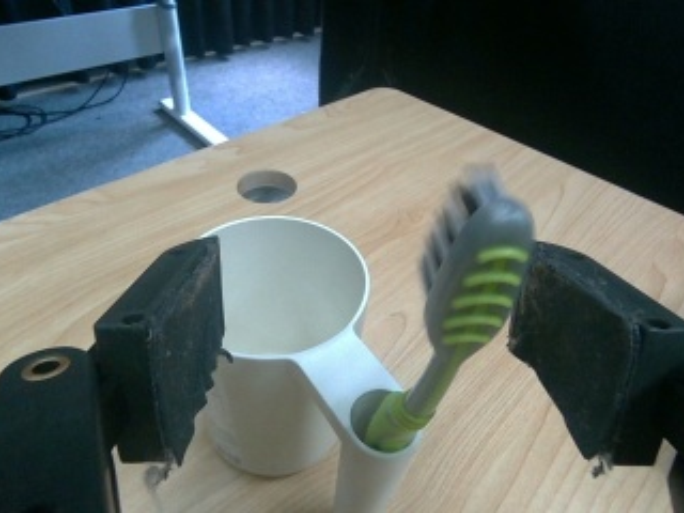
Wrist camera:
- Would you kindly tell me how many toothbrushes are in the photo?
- There is one toothbrush.
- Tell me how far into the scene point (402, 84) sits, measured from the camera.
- 1447 mm
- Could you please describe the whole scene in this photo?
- A white cup with an attached holder stands on a wood-grain tabletop, and a green and grey toothbrush rests in the holder. The black jaws of a gripper reach in from the left and right sides. Behind the table there is a blue-grey carpet with a pale furniture leg, some cables and dark surfaces.
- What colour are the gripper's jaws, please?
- Black.
